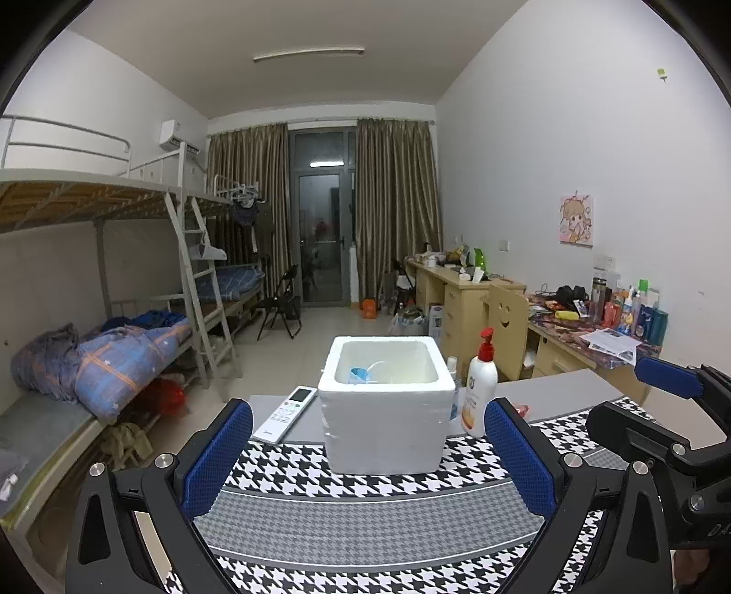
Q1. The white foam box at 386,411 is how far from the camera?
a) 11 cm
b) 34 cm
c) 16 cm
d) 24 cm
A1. b)

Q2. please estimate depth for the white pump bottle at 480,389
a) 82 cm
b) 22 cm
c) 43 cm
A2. c)

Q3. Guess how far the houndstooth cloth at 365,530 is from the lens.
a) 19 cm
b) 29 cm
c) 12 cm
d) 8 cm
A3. b)

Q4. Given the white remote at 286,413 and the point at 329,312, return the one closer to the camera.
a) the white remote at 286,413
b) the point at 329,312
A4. a)

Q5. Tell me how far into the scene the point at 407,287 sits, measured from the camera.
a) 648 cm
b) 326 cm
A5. b)

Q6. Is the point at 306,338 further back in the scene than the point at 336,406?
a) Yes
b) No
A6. a)

